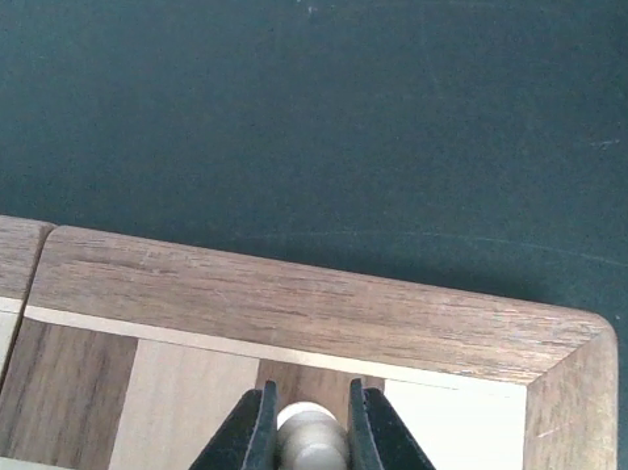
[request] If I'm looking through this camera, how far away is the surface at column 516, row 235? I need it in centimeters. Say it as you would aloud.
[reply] fifteen centimetres
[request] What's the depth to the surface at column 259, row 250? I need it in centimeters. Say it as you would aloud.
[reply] fifteen centimetres
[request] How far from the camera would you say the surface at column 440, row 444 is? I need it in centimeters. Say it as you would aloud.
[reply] twelve centimetres
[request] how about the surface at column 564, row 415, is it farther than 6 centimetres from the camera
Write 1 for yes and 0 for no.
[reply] 1
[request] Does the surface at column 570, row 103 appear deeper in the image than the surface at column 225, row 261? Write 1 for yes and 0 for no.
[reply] 1
